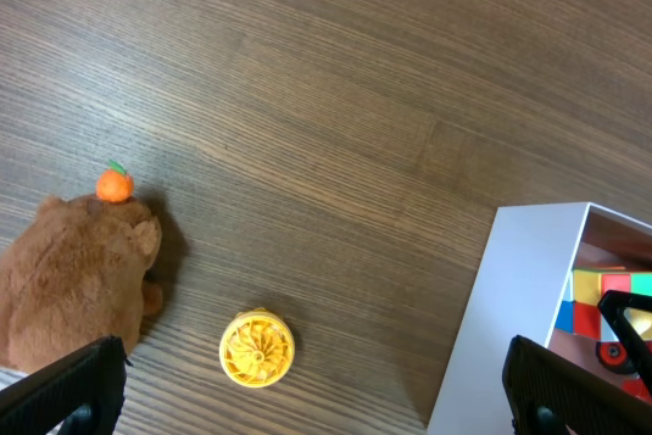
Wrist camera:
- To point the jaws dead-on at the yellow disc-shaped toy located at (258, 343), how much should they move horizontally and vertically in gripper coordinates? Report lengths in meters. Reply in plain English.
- In the gripper's own frame, pointing the fingers straight at the yellow disc-shaped toy located at (258, 343) calls for a shift of 0.039 m to the left and 0.123 m down.
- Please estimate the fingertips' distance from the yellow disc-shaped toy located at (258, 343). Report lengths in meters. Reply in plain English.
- The yellow disc-shaped toy located at (258, 343) is located 0.185 m from the end effector's fingertips.
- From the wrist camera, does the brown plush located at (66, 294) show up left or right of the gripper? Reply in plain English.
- Relative to my fingers, the brown plush located at (66, 294) is on my left.
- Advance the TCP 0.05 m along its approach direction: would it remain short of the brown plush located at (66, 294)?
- Yep.
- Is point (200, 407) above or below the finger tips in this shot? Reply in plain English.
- Point (200, 407) appears below the finger tips in the shot.
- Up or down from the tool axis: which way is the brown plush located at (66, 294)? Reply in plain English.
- For pointing at the brown plush located at (66, 294), the required vertical shift in the tool frame is down.
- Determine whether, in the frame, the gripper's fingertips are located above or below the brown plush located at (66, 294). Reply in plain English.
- In the frame, the gripper's fingertips are below the brown plush located at (66, 294).
